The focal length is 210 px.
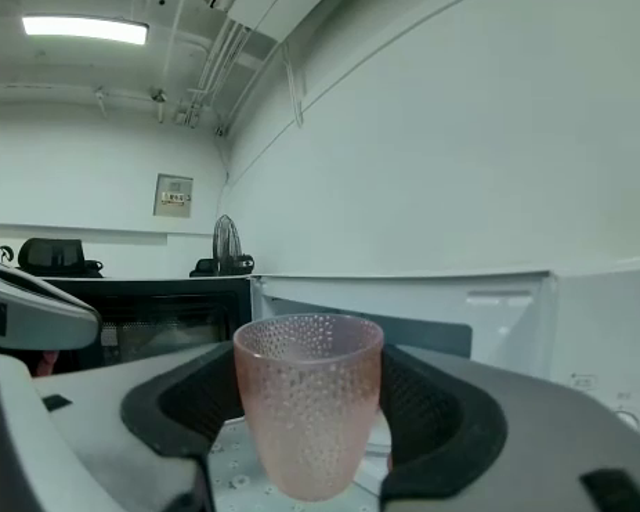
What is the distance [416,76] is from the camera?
2.264 feet

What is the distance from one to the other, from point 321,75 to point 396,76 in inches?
26.82

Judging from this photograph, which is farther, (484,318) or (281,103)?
(281,103)

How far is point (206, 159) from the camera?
7.968 feet

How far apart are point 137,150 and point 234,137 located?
4.209 feet

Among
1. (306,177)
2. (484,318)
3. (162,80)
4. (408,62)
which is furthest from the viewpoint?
(162,80)

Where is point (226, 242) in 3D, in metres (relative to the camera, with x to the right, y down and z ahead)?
(-0.674, -0.088, 1.409)

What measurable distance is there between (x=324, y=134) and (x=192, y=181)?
2066mm

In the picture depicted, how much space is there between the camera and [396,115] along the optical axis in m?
0.793

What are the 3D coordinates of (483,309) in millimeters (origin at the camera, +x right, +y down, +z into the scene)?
(93, 32, 102)

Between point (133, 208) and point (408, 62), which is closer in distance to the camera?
point (408, 62)

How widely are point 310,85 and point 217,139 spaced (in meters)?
1.923

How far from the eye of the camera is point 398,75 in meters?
0.754

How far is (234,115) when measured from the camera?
7.391 ft

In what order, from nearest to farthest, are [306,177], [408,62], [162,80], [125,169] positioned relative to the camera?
1. [408,62]
2. [306,177]
3. [162,80]
4. [125,169]

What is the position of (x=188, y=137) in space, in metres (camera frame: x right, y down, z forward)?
(-1.778, -1.583, 2.259)

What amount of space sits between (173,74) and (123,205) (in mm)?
1654

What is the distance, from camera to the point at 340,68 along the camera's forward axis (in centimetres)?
101.6

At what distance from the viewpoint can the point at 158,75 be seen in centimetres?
149.7

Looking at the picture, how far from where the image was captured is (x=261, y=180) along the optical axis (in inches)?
69.94

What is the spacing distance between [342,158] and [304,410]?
3.764 feet

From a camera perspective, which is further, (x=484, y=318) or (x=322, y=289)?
(x=322, y=289)

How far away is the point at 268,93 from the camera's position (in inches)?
67.69
